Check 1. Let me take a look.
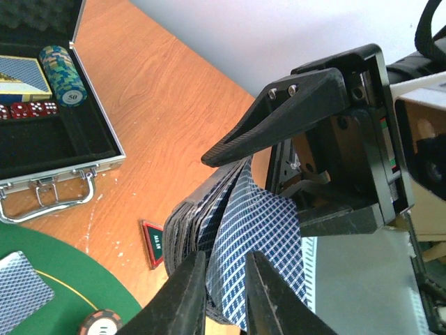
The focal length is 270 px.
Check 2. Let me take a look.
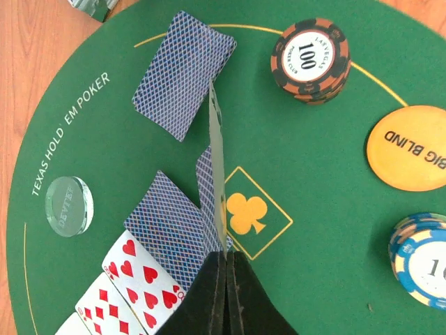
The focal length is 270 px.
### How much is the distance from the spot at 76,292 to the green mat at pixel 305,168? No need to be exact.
26 centimeters

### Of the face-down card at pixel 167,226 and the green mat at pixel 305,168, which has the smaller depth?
the green mat

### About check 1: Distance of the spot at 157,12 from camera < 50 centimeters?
no

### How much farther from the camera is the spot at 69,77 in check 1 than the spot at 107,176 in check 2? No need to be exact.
12 centimeters

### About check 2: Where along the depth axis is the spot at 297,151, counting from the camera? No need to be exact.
18 centimeters

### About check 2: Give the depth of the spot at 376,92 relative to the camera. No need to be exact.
16 centimeters

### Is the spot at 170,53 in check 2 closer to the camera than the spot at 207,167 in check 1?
yes

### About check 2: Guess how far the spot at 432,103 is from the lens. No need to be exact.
15 centimeters

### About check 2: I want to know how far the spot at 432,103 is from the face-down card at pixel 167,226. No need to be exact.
20 centimeters

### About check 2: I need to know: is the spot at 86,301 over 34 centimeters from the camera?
no

